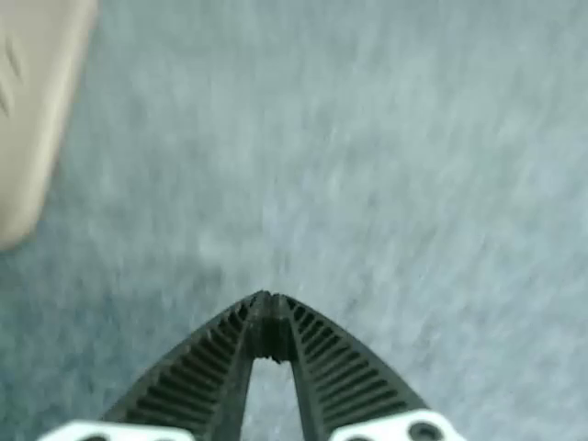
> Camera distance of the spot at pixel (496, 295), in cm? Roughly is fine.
18
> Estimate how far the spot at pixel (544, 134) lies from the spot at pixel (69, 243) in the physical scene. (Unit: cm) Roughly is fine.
23
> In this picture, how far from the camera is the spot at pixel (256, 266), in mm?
174
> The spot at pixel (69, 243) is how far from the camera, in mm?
166
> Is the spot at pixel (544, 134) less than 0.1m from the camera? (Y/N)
N
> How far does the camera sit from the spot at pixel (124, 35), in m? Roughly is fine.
0.20
